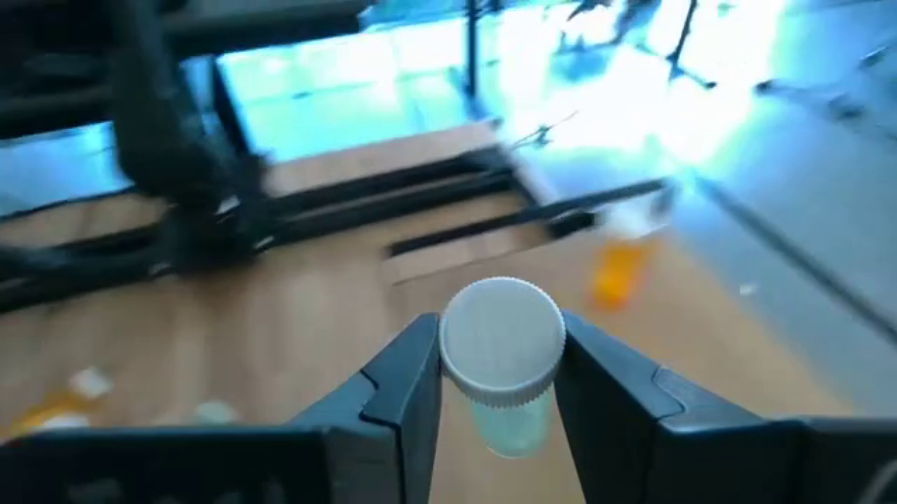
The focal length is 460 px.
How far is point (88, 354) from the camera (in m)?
0.429
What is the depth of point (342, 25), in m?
0.763
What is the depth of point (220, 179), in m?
0.487
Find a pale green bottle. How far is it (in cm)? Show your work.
Pixel: (506, 367)
Endpoints: (444, 367), (557, 367)
Apparent size = 557 - 444 = 113 px
Actual size ≈ 2.1 cm
Depth = focal length * actual size / apparent size = 460 * 2.1 / 113 = 8.5 cm
